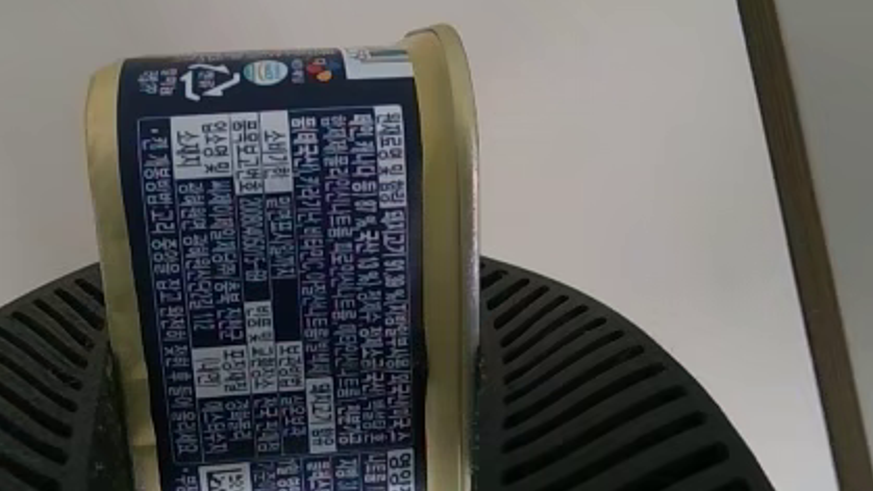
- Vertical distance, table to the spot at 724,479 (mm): 167
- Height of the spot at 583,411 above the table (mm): 153
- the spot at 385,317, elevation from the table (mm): 137
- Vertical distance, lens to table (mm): 232
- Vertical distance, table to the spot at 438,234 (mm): 139
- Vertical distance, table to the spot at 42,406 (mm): 137
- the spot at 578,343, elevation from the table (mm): 143
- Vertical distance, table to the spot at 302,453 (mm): 132
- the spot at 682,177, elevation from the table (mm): 0
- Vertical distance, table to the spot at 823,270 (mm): 0
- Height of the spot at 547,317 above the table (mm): 136
